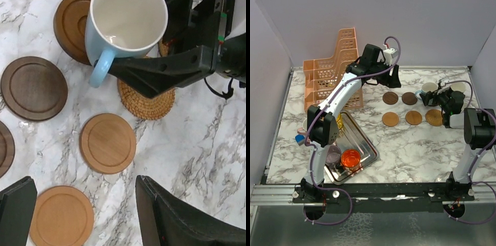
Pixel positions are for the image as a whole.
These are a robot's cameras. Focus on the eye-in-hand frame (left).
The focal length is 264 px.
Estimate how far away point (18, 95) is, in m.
0.344
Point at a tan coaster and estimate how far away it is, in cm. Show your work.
Location: (108, 143)
Opposite edges: (108, 113), (108, 174)
Size in the image = 174 - 113 = 61 px
Real size ~ 8.9 cm
Depth = focal length * real size / size in the image = 264 * 8.9 / 61 = 38.5 cm
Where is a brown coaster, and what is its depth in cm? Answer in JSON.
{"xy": [70, 18], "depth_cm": 38.1}
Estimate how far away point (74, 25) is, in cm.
38.2
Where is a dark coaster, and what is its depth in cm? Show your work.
Location: (33, 88)
Opposite edges: (0, 88), (67, 88)
Size in the image = 67 - 0 = 67 px
Real size ~ 8.9 cm
Depth = focal length * real size / size in the image = 264 * 8.9 / 67 = 35.1 cm
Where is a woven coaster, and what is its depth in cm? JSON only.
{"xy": [149, 104], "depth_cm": 42.3}
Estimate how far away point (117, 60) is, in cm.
27.7
